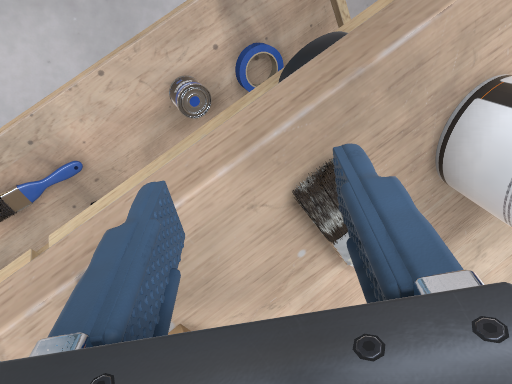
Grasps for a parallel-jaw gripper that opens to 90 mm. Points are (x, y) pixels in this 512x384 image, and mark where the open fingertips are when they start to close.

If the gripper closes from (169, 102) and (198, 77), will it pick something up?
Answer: Yes

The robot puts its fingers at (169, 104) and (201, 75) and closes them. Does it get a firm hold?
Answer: Yes

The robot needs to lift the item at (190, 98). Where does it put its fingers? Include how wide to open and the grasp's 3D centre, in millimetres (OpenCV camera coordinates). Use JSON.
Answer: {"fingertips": [[176, 112], [205, 82]], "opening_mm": 90, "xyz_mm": [-139, -202, 816]}

